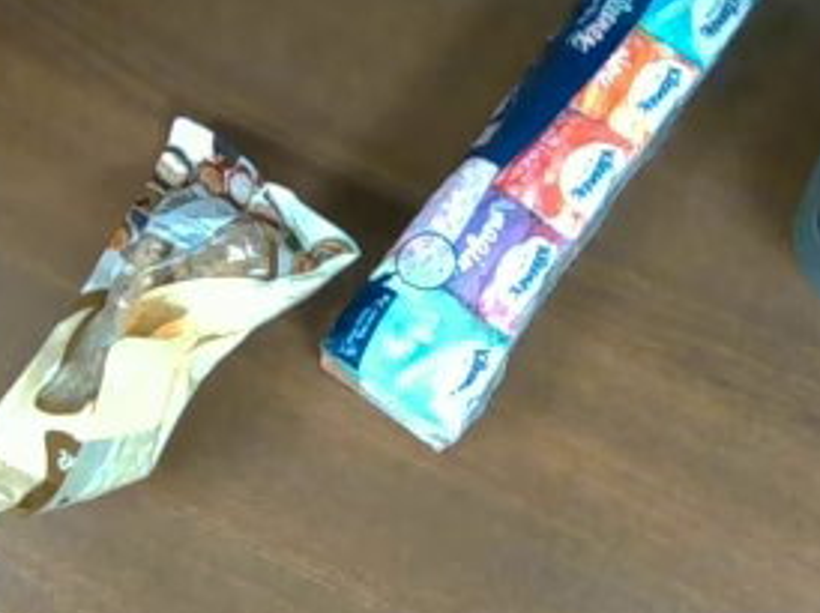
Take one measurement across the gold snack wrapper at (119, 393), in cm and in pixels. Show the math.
Physical span ≈ 17.7 cm
Endpoints: (36, 510), (271, 182)
Apparent span = √((271 - 36)² + (510 - 182)²) = 403 px
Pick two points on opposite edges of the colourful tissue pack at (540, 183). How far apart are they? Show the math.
Physical span ≈ 6.6 cm
Endpoints: (478, 142), (600, 223)
Apparent span = √((600 - 478)² + (223 - 142)²) = 146 px
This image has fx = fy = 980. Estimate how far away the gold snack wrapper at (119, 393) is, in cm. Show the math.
Depth = focal length · physical span / apparent span = 980 · 17.7 / 403 = 43.0 cm
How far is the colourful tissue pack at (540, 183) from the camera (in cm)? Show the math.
Depth = focal length · physical span / apparent span = 980 · 6.6 / 146 = 44.3 cm
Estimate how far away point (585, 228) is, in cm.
44.2
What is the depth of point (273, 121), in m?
0.50
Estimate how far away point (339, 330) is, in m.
0.43
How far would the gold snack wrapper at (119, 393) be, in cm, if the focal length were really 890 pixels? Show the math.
Depth = focal length · physical span / apparent span = 890 · 17.7 / 403 = 39.1 cm
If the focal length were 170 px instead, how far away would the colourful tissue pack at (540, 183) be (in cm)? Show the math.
Depth = focal length · physical span / apparent span = 170 · 6.6 / 146 = 7.7 cm
